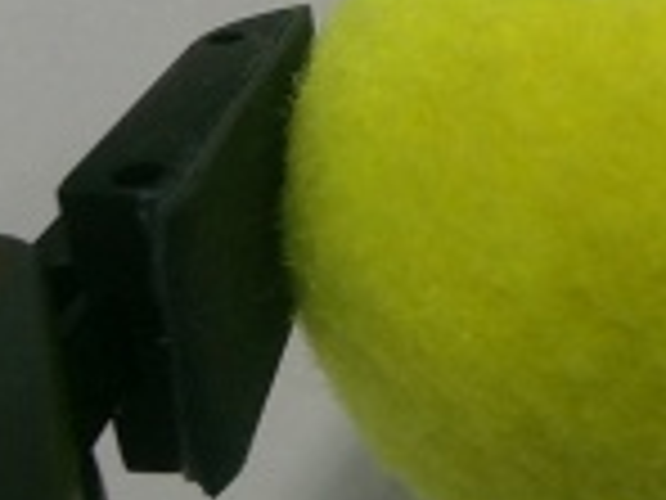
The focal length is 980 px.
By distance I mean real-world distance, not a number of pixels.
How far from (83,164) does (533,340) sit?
0.126ft

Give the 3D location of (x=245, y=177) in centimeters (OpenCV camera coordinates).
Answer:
(-0.7, -0.7, 9.1)

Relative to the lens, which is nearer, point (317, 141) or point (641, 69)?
point (641, 69)

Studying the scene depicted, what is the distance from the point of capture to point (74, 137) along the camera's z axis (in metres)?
0.172

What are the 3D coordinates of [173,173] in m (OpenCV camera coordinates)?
(-0.012, -0.006, 0.082)

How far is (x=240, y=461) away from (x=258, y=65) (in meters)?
0.037

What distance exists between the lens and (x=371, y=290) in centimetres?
8.5

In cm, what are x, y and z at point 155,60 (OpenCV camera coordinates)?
(-2.9, -3.2, 17.5)

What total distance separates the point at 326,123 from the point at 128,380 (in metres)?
0.027

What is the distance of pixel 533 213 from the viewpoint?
74 mm

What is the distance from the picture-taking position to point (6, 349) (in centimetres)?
7.5

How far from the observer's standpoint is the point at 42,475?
64 mm

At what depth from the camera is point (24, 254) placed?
8.5cm

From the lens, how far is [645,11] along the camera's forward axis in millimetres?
72

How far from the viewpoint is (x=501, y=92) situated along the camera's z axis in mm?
76

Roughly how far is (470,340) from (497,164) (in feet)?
0.046

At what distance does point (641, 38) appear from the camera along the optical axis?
0.071m

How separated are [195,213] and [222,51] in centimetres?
2.6

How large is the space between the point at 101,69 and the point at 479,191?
0.114 m
